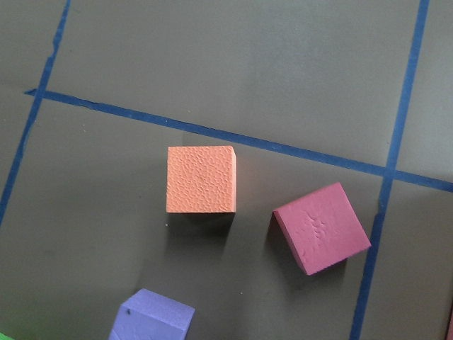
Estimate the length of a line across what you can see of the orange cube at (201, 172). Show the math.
Physical size ≈ 6.0 cm
Endpoints: (201, 146), (201, 212)
Size in pixels = 212 - 146 = 66 px
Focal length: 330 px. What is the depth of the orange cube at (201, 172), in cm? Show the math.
Depth = focal length · physical size / size in pixels = 330 · 6.0 / 66 = 30.0 cm
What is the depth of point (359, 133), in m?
0.348
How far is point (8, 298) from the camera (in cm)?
35.4
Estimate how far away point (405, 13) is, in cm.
36.0
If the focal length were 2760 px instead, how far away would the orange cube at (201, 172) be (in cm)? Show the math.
Depth = focal length · physical size / size in pixels = 2760 · 6.0 / 66 = 250.9 cm
